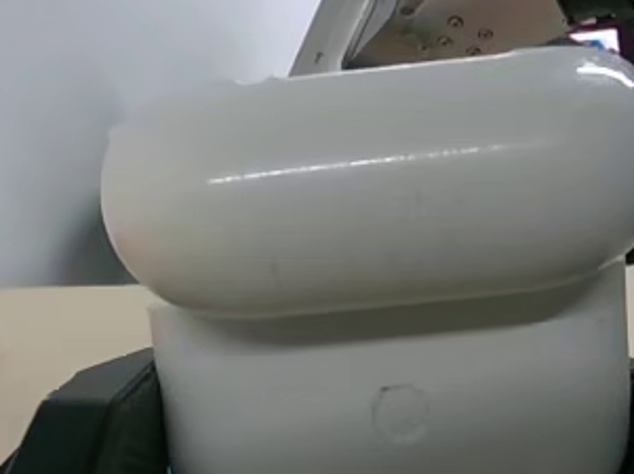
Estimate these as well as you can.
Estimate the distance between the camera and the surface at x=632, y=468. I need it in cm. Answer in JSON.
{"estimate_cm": 8.7}
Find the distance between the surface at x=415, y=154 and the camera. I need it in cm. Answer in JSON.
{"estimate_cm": 7.5}
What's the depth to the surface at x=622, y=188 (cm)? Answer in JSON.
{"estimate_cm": 7.6}
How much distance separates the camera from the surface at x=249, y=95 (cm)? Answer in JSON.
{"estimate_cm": 8.2}
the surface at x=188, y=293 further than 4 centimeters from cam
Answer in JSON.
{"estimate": true}
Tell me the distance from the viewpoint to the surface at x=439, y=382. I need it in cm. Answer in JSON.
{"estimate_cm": 8.1}
